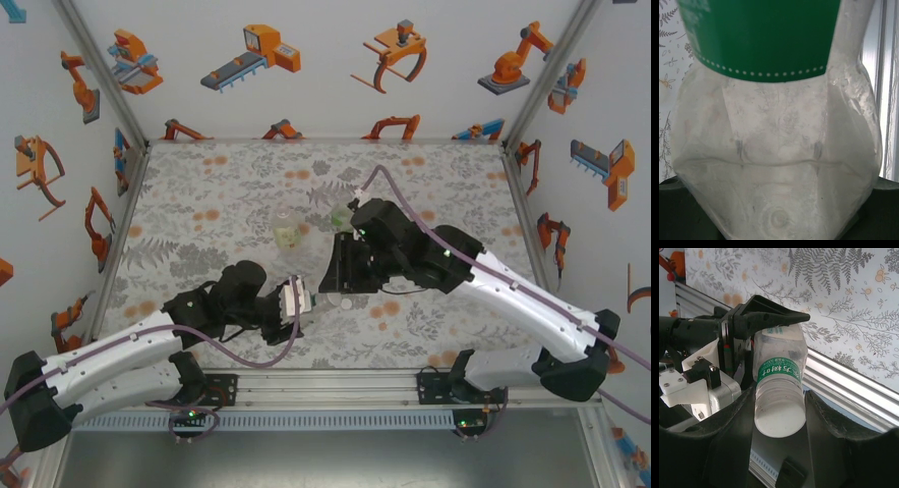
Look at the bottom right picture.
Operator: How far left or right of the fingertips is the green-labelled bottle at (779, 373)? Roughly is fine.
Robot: Left: 1 mm
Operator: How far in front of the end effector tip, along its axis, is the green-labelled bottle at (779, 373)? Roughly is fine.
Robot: 19 mm
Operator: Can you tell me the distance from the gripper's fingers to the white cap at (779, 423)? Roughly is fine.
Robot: 23 mm
